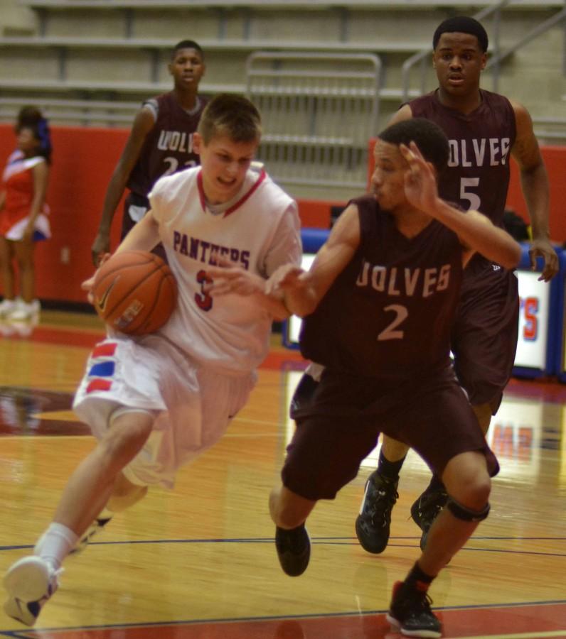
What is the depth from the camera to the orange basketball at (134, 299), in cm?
702.3
